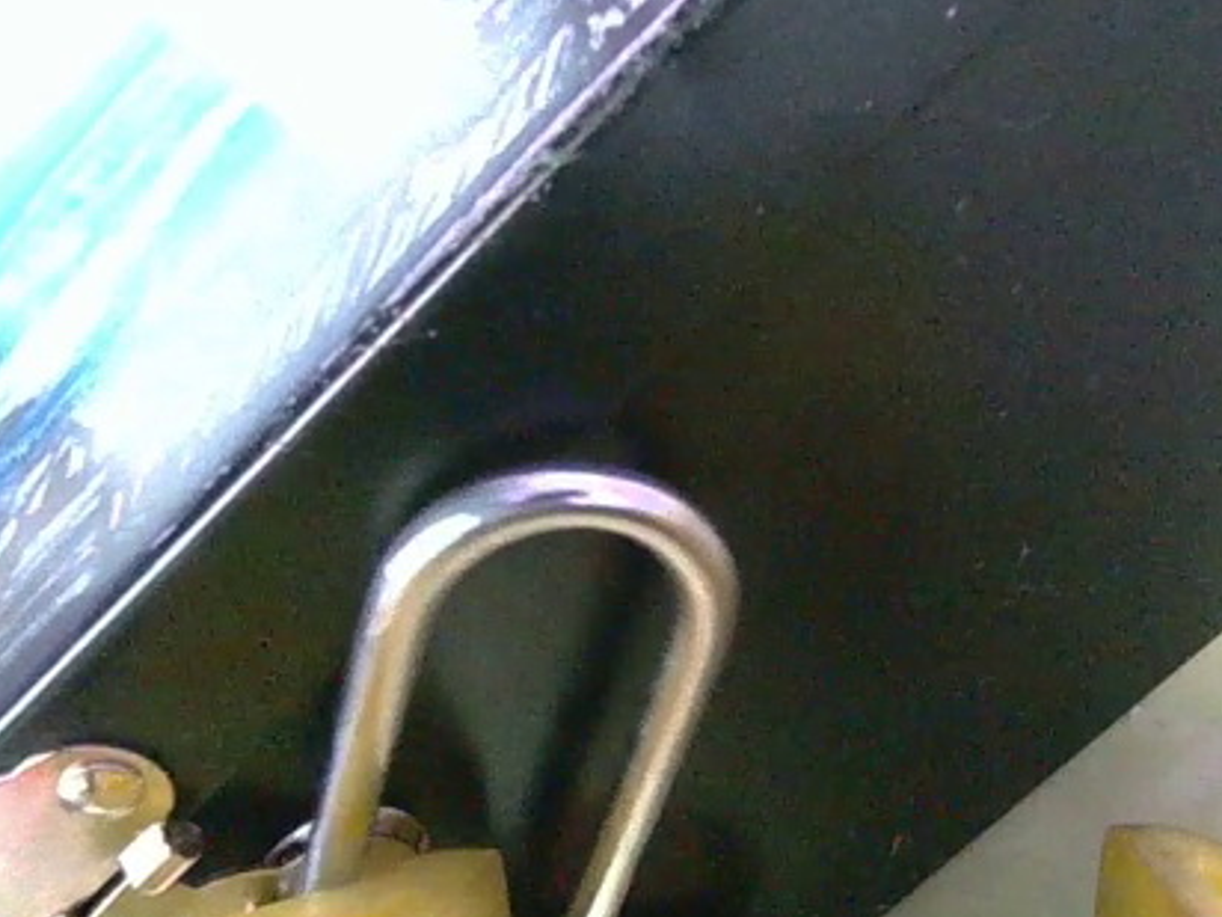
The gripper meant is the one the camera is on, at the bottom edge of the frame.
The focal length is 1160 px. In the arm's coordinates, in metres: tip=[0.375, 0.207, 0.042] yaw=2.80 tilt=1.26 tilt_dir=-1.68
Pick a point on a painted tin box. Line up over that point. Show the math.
Painted tin box: pixel (1012, 319)
Where the gripper would land: (801, 893)
Offset right in the image ≈ 0.035 m
Offset up in the image ≈ 0.027 m
Image right, in the arm's axes = (cos(yaw), sin(yaw)) = (cos(2.80), sin(2.80)) = (-0.942, 0.335)
Image up, in the arm's axes = (-sin(yaw), cos(yaw)) = (-0.335, -0.942)
Move = offset right × image right + offset up × image up = 0.035 × (-0.942, 0.335) + 0.027 × (-0.335, -0.942) = (-0.042, -0.014) m
Goal = tip + move = (0.375, 0.207) + (-0.042, -0.014) = (0.333, 0.193) m
Length of the move = √((-0.042)² + (-0.014)²) = 0.044 m
Lined up before the move (within 0.02 m)? 0.044 ≥ 0.02, so no
